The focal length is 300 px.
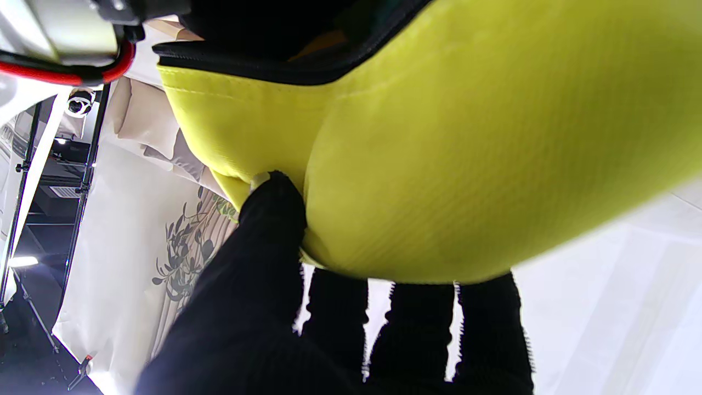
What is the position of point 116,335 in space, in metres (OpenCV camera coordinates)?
(-0.630, 0.379, 0.853)

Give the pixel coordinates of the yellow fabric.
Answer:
[466, 137]

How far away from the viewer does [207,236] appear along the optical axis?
77.4cm

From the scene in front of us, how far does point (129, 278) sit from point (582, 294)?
1048mm

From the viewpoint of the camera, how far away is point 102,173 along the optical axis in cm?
93.7

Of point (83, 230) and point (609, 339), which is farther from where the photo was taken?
point (83, 230)

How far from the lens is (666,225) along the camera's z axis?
407 mm

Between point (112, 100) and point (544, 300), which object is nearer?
point (544, 300)

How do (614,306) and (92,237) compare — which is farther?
(92,237)

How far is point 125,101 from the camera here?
0.920 m

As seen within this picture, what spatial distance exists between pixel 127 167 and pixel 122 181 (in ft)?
0.148

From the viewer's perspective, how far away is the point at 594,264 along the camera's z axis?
43.4 centimetres

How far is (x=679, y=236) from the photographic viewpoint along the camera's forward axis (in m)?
0.403

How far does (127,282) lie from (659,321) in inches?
45.03

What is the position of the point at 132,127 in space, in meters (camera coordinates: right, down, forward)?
(-0.622, -0.235, 0.911)

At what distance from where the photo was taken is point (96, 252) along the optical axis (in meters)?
0.913

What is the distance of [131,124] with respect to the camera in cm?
91.3

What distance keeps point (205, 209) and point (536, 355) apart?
0.762 m
